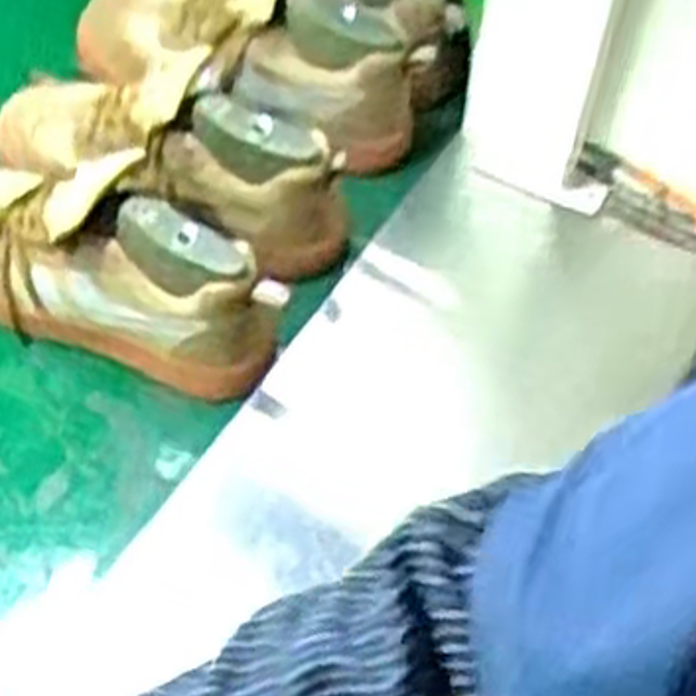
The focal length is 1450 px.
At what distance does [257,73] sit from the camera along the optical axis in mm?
997

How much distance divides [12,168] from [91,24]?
0.128 meters

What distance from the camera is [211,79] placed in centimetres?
98.6

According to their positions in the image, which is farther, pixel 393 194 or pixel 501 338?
pixel 501 338

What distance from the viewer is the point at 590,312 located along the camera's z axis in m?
1.186

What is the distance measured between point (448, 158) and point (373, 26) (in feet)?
0.384

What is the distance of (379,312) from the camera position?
1.227 m

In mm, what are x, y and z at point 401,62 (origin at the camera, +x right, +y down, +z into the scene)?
(34, -187, 958)

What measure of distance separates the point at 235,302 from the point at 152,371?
0.091m

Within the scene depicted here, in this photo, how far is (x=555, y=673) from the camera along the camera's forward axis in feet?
1.268

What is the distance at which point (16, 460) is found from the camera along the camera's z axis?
913 millimetres

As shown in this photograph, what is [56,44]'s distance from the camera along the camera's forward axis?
126.1cm

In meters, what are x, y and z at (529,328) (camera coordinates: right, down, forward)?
(0.147, -0.016, 1.212)

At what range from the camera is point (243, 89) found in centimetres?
100.4

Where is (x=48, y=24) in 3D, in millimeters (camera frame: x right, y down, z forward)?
(-261, -282, 1244)

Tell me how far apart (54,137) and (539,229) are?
35.7 cm

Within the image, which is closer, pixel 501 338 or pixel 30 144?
pixel 30 144

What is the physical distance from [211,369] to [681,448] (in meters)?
0.584

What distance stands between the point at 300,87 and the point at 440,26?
106 millimetres

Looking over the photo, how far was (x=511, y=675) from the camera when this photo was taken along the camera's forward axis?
40.1 cm
